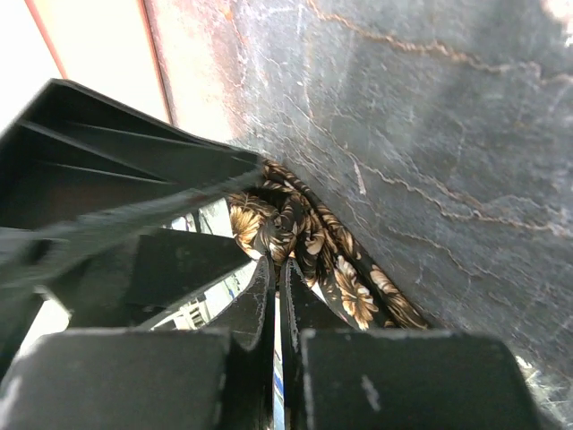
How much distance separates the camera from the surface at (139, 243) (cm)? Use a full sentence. The z-distance from the camera to the surface at (139, 243) is 18.1 centimeters.
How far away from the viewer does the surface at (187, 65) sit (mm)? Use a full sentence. The surface at (187, 65) lies at roughly 245 millimeters from the camera.
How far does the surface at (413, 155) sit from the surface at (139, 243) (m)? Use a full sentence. The surface at (139, 243) and the surface at (413, 155) are 0.146 meters apart.
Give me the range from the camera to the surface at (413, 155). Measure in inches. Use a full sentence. The surface at (413, 155) lies at roughly 3.4 inches from the camera.
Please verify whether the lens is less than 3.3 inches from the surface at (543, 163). Yes.
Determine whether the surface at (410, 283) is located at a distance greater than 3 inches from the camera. Yes.
